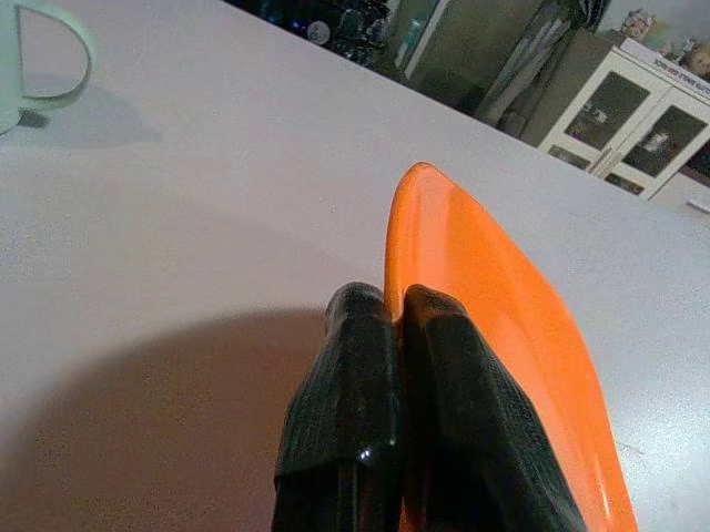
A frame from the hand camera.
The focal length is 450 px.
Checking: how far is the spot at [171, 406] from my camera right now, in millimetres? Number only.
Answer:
160
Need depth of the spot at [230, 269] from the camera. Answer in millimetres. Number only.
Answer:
223
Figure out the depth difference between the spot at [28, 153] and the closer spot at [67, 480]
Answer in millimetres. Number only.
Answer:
95
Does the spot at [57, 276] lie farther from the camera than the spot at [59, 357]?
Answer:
yep
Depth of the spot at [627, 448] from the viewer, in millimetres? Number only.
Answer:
248
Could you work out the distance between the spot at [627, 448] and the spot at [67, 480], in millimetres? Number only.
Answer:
265
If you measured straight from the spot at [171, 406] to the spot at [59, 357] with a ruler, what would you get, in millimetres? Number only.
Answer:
42
